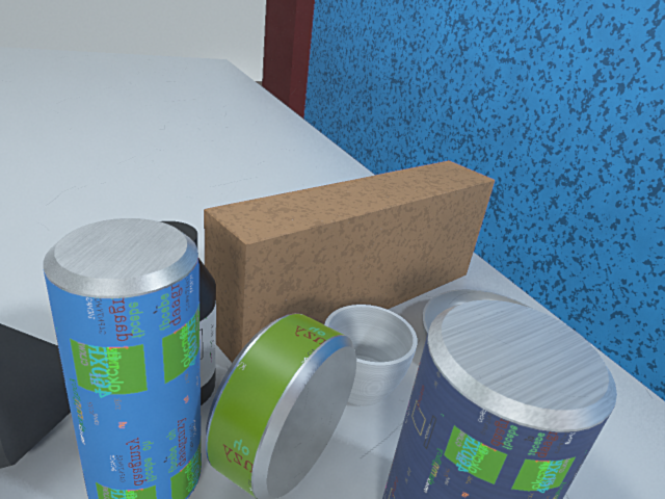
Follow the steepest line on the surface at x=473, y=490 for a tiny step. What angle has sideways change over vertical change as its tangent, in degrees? 0 deg.
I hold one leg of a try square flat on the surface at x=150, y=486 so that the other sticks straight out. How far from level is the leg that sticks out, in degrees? 0 deg.
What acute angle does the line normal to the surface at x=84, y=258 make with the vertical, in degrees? 0 deg.
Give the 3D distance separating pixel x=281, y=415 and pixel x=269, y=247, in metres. 0.11 m.
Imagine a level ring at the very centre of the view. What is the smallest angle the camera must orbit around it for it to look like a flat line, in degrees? 29 deg.
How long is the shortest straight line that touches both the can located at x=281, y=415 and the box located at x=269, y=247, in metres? 0.04 m.
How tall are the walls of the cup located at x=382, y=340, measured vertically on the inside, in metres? 0.04 m.
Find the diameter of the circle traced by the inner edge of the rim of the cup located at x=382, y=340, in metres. 0.05 m.
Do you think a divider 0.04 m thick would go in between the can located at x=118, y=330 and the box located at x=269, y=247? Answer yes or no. Yes.
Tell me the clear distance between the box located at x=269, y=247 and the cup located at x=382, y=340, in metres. 0.02 m.
